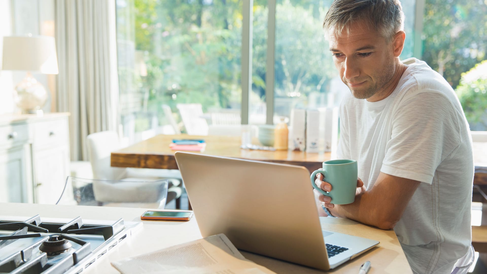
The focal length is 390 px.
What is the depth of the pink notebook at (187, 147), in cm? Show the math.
Endpoints: (169, 147), (205, 147)
Actual size ≈ 22.1 cm
Size in pixels = 205 - 169 = 36 px
Distance = focal length · actual size / size in pixels = 390 · 22.1 / 36 = 239.4 cm
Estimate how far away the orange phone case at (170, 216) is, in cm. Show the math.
Endpoints: (141, 215), (192, 215)
Actual size ≈ 13.2 cm
Size in pixels = 192 - 141 = 51 px
Distance = focal length · actual size / size in pixels = 390 · 13.2 / 51 = 100.9 cm
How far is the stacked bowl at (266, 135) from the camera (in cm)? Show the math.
Endpoints: (266, 124), (266, 146)
Actual size ≈ 14.0 cm
Size in pixels = 146 - 124 = 22 px
Distance = focal length · actual size / size in pixels = 390 · 14.0 / 22 = 248.2 cm
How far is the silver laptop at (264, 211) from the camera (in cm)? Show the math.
Endpoints: (187, 194), (378, 241)
Actual size ≈ 36.3 cm
Size in pixels = √((378 - 187)² + (241 - 194)²) = 197 px
Distance = focal length · actual size / size in pixels = 390 · 36.3 / 197 = 71.9 cm
